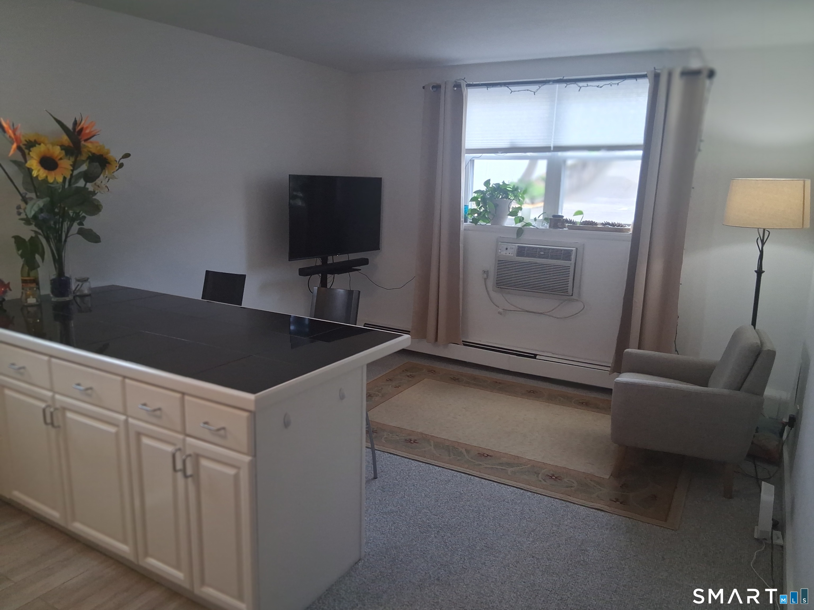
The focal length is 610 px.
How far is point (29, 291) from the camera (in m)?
2.909
